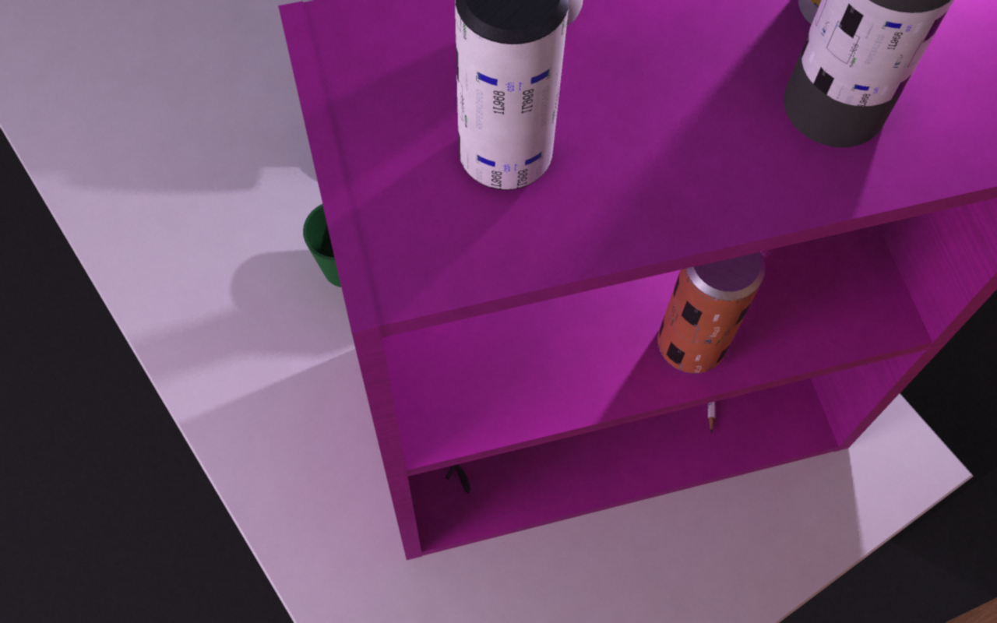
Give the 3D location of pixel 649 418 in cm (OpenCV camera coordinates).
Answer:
(14.9, 10.5, 110.1)

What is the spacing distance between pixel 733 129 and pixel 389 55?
0.207 m

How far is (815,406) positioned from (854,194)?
0.517 metres

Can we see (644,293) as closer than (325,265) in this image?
Yes

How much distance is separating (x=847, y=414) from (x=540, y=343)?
362mm

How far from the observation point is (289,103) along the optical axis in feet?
4.177

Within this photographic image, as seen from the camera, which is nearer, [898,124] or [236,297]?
[898,124]

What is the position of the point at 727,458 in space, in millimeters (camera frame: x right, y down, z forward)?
(222, 142, 1084)

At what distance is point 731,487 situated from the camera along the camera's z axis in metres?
1.088

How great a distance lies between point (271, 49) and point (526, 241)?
2.604ft

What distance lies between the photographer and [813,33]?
599mm

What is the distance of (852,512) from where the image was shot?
42.48 inches

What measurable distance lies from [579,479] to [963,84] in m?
0.541

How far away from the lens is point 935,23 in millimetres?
555

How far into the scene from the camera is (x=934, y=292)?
33.36 inches

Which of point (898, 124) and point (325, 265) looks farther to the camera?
point (325, 265)

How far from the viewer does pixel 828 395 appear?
1088mm

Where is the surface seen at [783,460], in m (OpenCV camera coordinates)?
(0.277, 0.144, 1.085)

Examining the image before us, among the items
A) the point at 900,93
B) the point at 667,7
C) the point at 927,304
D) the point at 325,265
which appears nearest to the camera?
the point at 900,93

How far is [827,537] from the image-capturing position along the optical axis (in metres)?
1.068

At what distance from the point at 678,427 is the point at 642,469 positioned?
56mm

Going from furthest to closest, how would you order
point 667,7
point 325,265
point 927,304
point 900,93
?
point 325,265 → point 927,304 → point 667,7 → point 900,93

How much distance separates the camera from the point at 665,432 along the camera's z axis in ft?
3.591
